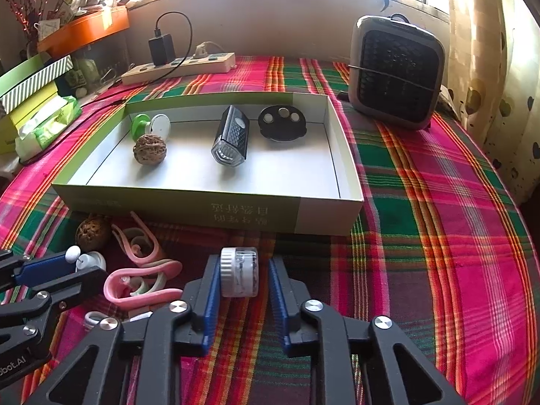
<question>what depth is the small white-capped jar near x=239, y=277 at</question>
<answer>From the lens, the small white-capped jar near x=239, y=277 is about 10.6 centimetres away.</answer>
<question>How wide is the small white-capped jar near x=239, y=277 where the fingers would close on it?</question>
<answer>Side to side, the width of the small white-capped jar near x=239, y=277 is about 1.8 centimetres.</answer>
